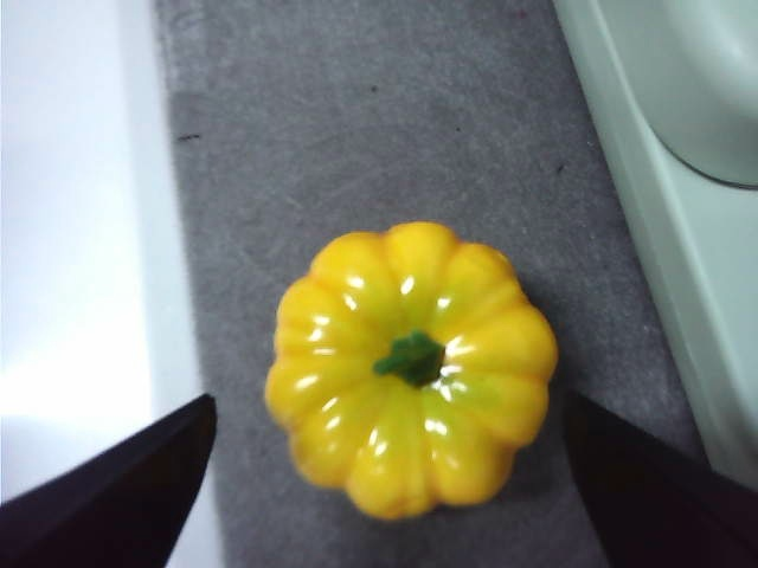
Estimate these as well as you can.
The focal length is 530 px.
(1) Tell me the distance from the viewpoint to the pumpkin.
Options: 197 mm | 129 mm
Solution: 129 mm
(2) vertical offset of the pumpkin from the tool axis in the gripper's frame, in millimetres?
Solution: Up by 6 mm
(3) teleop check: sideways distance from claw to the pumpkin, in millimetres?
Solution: Right by 5 mm
